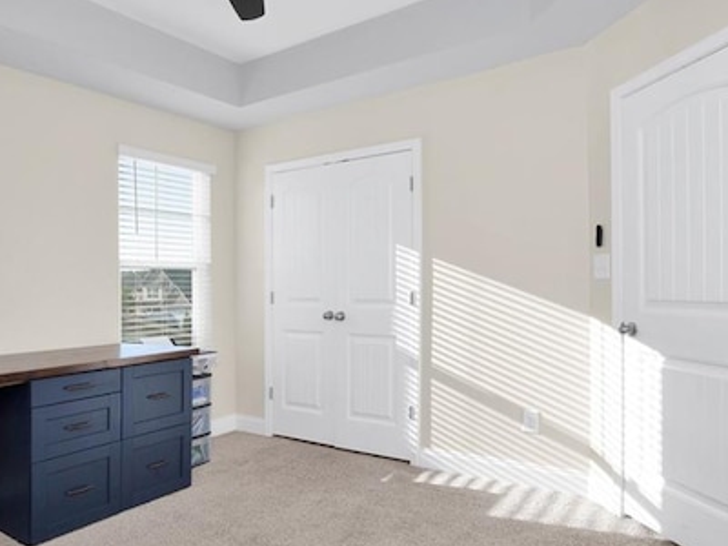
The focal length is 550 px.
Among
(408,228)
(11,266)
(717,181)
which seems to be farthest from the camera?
(408,228)

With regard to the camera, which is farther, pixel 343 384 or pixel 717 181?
pixel 343 384

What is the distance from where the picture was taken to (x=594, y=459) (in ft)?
9.66

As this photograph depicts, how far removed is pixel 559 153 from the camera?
311 centimetres

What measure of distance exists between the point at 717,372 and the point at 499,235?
1389 mm

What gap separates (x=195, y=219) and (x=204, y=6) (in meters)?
1.62

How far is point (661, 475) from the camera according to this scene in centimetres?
250

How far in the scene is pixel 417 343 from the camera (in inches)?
142

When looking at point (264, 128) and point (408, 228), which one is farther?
point (264, 128)

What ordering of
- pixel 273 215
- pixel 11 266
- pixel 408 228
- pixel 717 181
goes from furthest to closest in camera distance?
pixel 273 215
pixel 408 228
pixel 11 266
pixel 717 181

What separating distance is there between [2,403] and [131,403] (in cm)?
58

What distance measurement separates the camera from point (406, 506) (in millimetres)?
2883

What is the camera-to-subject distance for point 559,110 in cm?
312

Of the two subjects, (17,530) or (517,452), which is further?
(517,452)

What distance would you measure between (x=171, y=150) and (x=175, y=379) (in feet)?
5.91

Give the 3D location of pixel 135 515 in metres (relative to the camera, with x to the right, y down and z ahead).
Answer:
(-1.16, 1.24, 2.73)

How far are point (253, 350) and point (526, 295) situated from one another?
2.22 meters

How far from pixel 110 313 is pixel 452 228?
2.29 meters

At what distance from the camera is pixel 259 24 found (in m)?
3.33

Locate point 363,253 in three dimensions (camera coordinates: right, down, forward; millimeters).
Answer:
(-12, -128, 3848)

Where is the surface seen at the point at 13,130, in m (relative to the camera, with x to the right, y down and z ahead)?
(-1.99, -0.81, 3.12)

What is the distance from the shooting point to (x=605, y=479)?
2853 mm

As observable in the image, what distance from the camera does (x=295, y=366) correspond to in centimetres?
415
